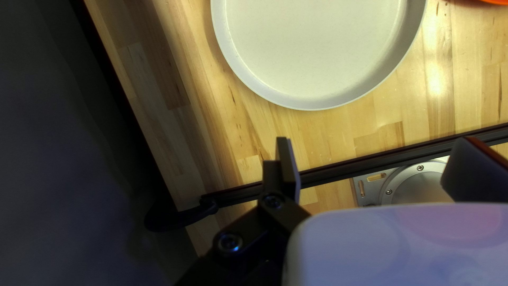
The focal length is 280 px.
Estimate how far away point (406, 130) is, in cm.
39.9
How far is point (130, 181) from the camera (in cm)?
47.3
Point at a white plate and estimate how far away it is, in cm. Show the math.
Position in the image: (313, 51)
Edges: (223, 55), (404, 55)
Span in pixels = 404 - 223 = 181 px
Real span ≈ 22.5 cm
Distance from the camera = focal length * real span / span in pixels = 280 * 22.5 / 181 = 34.8 cm
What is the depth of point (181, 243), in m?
0.491
